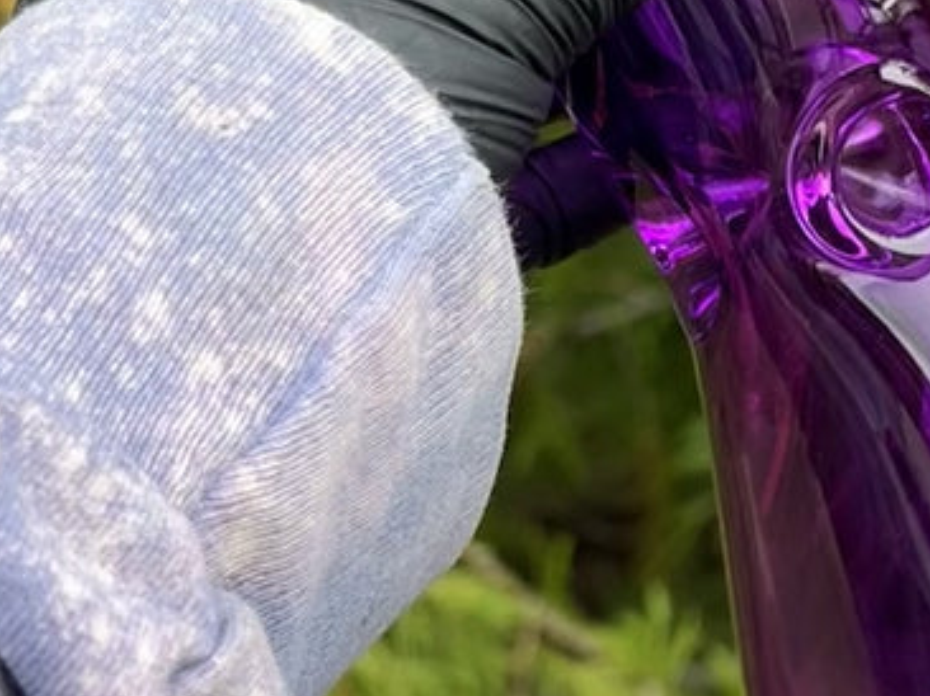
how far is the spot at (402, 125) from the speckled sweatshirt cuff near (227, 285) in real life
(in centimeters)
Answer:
It's about 2.6 centimeters.
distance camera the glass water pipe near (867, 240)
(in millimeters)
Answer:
Roughly 353 millimeters.
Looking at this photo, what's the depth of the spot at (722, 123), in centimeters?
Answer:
Roughly 36.0 centimeters.
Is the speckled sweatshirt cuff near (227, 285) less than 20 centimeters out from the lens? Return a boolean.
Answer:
False
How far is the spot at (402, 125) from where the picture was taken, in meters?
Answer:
About 0.301 meters.
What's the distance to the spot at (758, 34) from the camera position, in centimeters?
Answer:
Maybe 35.9 centimeters.
